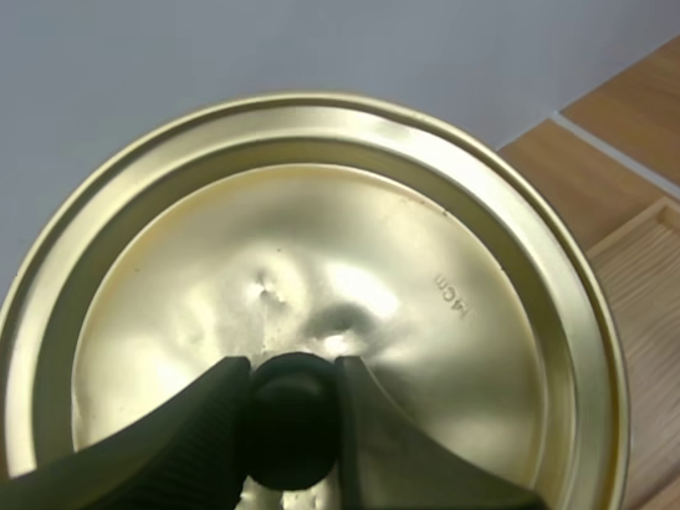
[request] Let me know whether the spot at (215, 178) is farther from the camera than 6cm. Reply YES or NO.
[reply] YES
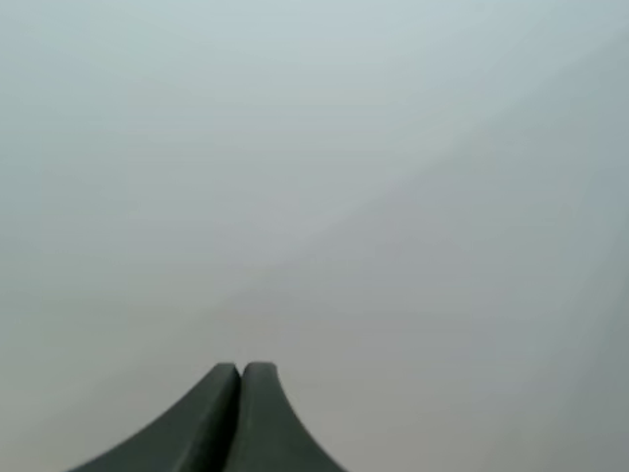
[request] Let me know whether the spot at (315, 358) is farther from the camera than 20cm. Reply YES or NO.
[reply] YES
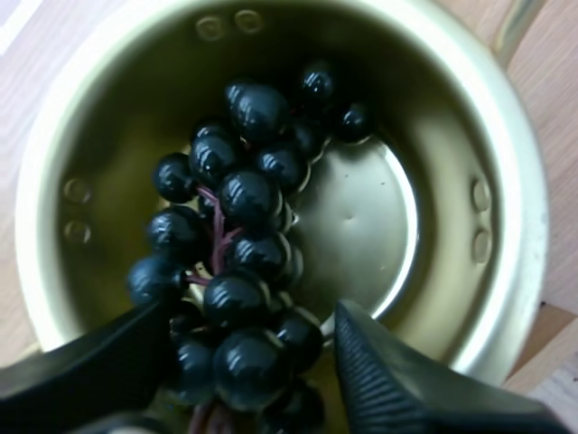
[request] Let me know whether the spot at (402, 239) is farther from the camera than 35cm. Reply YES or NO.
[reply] NO
